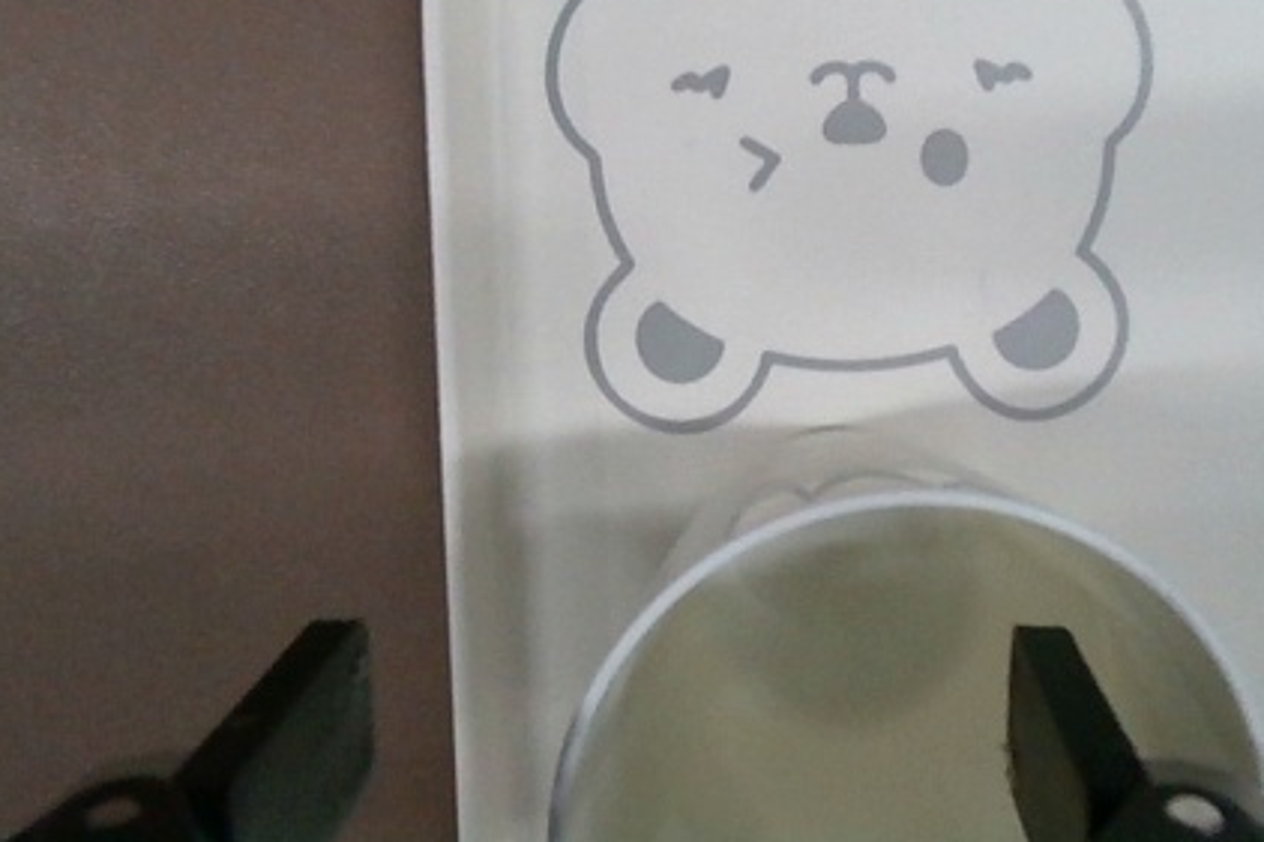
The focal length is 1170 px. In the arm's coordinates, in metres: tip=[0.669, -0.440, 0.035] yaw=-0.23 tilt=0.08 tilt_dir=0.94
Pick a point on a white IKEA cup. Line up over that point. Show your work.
White IKEA cup: pixel (783, 789)
Spot straight below the gripper: (694, 634)
Offset right in the image ≈ 0.014 m
Offset up in the image ≈ -0.024 m
Image right, in the arm's axes = (cos(yaw), sin(yaw)) = (cos(-0.23), sin(-0.23)) = (0.974, -0.228)
Image up, in the arm's axes = (-sin(yaw), cos(yaw)) = (0.228, 0.974)
Move = offset right · image right + offset up · image up = 0.014 · (0.974, -0.228) + (-0.024) · (0.228, 0.974) = (0.008, -0.027) m
Goal = tip + move = (0.669, -0.440) + (0.008, -0.027) = (0.677, -0.467) m
Length of the move = √(0.008² + (-0.027)²) = 0.028 m
Already lined up (within 0.02 m)? 0.028 ≥ 0.02, so no
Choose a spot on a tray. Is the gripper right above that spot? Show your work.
Tray: pixel (1214, 166)
Spot straight below the gripper: (694, 634)
Offset right in the image ≈ 0.092 m
Offset up in the image ≈ 0.075 m
Image right, in the arm's axes = (cos(yaw), sin(yaw)) = (cos(-0.23), sin(-0.23)) = (0.974, -0.228)
Image up, in the arm's axes = (-sin(yaw), cos(yaw)) = (0.228, 0.974)
Move = offset right · image right + offset up · image up = 0.092 · (0.974, -0.228) + 0.075 · (0.228, 0.974) = (0.107, 0.052) m
Goal = tip + move = (0.669, -0.440) + (0.107, 0.052) = (0.776, -0.388) m
Length of the move = √(0.107² + 0.052²) = 0.119 m
Lined up (within 0.02 m)? 0.119 ≥ 0.02, so no
